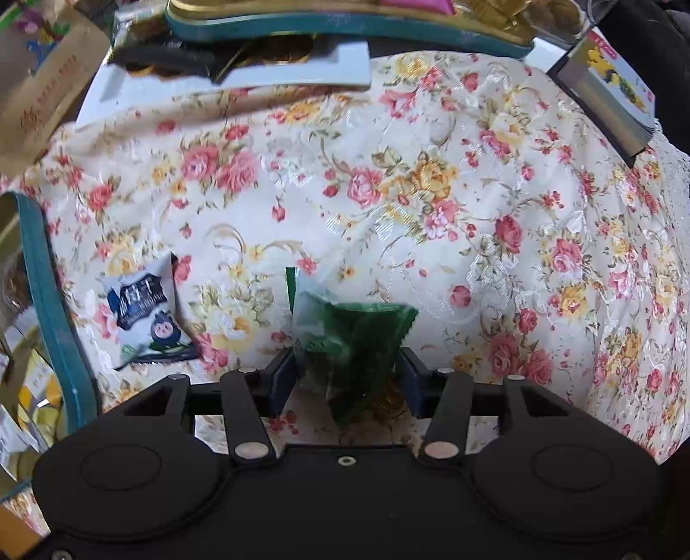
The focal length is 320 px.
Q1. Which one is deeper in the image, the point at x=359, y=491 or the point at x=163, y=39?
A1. point at x=163, y=39

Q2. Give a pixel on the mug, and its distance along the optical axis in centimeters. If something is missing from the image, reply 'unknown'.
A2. unknown

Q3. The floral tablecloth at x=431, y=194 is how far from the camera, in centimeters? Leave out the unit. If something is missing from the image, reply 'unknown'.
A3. 18.4

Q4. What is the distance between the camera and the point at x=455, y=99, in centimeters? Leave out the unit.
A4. 18.7

